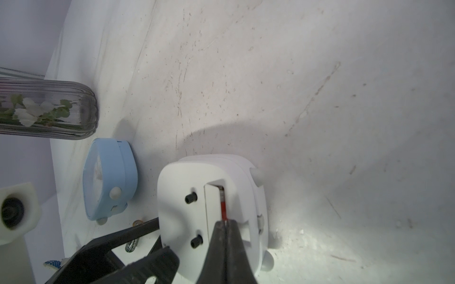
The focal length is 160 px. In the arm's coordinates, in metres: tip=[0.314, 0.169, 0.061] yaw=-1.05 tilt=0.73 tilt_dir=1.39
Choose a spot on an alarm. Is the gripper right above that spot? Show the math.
Alarm: at (181, 187)
Going straight down, the gripper lands at: (257, 202)
Error right in the image ≈ -0.044 m
Error up in the image ≈ 0.015 m
Image right, in the arm's axes = (cos(yaw), sin(yaw)) = (cos(-1.05), sin(-1.05)) = (0.498, -0.867)
Image up, in the arm's axes = (-sin(yaw), cos(yaw)) = (0.867, 0.498)
Move = error right · image right + error up · image up = -0.044 · (0.498, -0.867) + 0.015 · (0.867, 0.498) = (-0.009, 0.046) m
Goal = tip + move = (0.314, 0.169) + (-0.009, 0.046) = (0.305, 0.215) m
Length of the move = √((-0.009)² + 0.046²) = 0.047 m
Lined up (within 0.02 m)? 0.047 ≥ 0.02, so no
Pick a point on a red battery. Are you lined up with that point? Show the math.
Red battery: at (223, 206)
Going straight down, the gripper lands at: (257, 202)
Error right in the image ≈ -0.005 m
Error up in the image ≈ 0.010 m, after correcting for the viewing angle (in raw pixels, the point is below the landing spot)
Image right, in the arm's axes = (cos(yaw), sin(yaw)) = (cos(-1.05), sin(-1.05)) = (0.498, -0.867)
Image up, in the arm's axes = (-sin(yaw), cos(yaw)) = (0.867, 0.498)
Move = error right · image right + error up · image up = -0.005 · (0.498, -0.867) + 0.010 · (0.867, 0.498) = (0.006, 0.009) m
Goal = tip + move = (0.314, 0.169) + (0.006, 0.009) = (0.320, 0.178) m
Length of the move = √(0.006² + 0.009²) = 0.011 m
Lined up (within 0.02 m)? 0.011 < 0.02, so yes
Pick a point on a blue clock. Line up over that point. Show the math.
Blue clock: at (108, 181)
Going straight down, the gripper lands at: (257, 202)
Error right in the image ≈ -0.168 m
Error up in the image ≈ 0.001 m
Image right, in the arm's axes = (cos(yaw), sin(yaw)) = (cos(-1.05), sin(-1.05)) = (0.498, -0.867)
Image up, in the arm's axes = (-sin(yaw), cos(yaw)) = (0.867, 0.498)
Move = error right · image right + error up · image up = -0.168 · (0.498, -0.867) + 0.001 · (0.867, 0.498) = (-0.083, 0.146) m
Goal = tip + move = (0.314, 0.169) + (-0.083, 0.146) = (0.231, 0.315) m
Length of the move = √((-0.083)² + 0.146²) = 0.168 m
Already lined up (within 0.02 m)? 0.168 ≥ 0.02, so no
